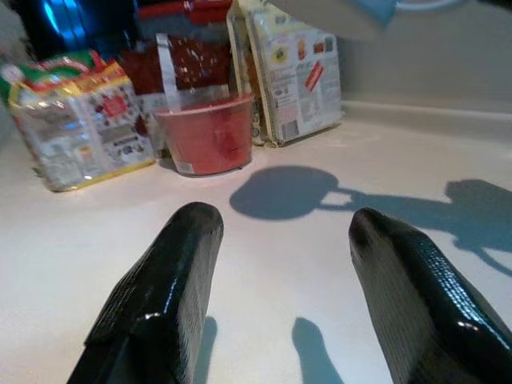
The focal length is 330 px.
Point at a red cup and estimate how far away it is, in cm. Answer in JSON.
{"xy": [209, 136], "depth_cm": 38.8}
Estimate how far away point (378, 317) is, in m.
0.087
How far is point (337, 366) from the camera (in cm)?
14.4
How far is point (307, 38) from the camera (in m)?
0.448
